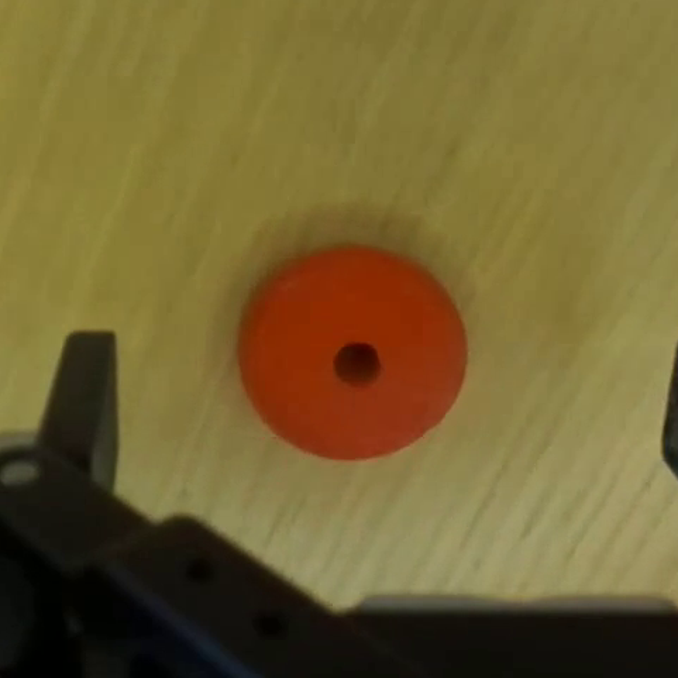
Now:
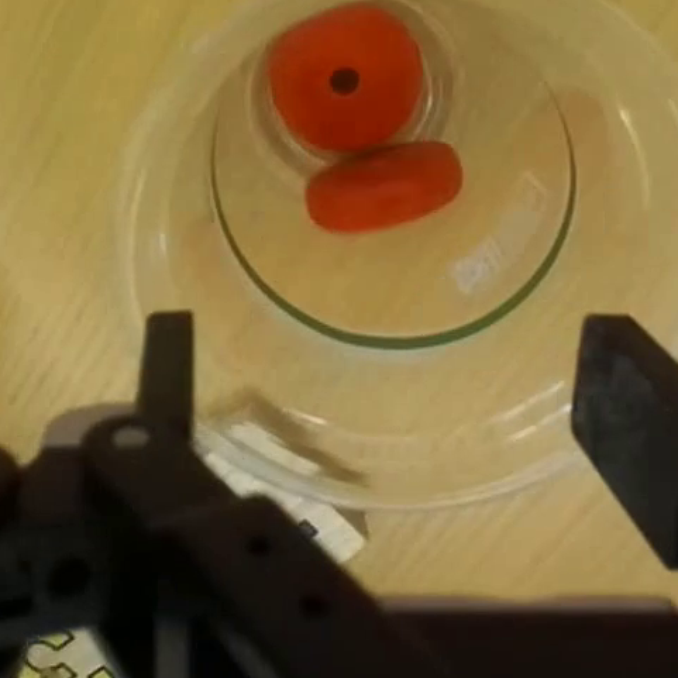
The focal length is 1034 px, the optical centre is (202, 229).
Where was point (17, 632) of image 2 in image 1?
on the gripper
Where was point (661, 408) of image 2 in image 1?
on the gripper
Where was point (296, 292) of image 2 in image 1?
out of view
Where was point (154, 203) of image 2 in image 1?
out of view
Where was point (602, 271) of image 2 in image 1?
out of view
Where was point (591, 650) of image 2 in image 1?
on the gripper
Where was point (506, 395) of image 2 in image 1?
out of view
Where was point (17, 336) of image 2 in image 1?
out of view
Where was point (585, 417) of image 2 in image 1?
on the gripper
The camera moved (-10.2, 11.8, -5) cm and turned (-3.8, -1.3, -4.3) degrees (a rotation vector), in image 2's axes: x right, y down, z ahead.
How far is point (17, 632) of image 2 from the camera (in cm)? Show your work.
In image 1: it moves with the camera, so can't triangulate
Depth ~ 11.5 cm
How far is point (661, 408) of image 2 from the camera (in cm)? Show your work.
In image 1: it moves with the camera, so can't triangulate
Depth ~ 13.5 cm
